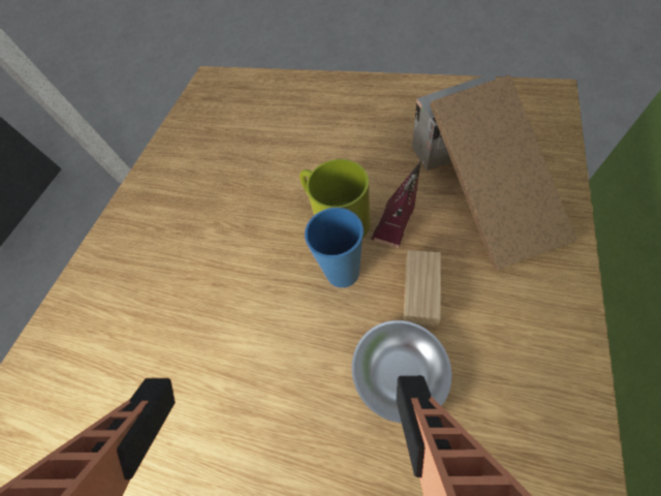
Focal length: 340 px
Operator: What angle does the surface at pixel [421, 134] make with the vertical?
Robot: 0°
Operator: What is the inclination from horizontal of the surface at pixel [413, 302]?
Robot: 0°
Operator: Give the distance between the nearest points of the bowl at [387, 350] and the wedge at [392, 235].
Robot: 0.119 meters
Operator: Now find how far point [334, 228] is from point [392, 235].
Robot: 0.091 meters
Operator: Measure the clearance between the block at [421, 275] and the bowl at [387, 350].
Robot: 0.004 meters
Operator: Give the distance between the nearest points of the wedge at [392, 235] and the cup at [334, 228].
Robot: 0.044 meters
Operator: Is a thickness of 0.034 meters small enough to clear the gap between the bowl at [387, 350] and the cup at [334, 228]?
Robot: Yes
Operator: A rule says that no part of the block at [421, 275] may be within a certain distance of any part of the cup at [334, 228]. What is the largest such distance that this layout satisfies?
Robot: 0.062 meters
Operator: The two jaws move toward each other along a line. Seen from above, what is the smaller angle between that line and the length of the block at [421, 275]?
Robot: 81°
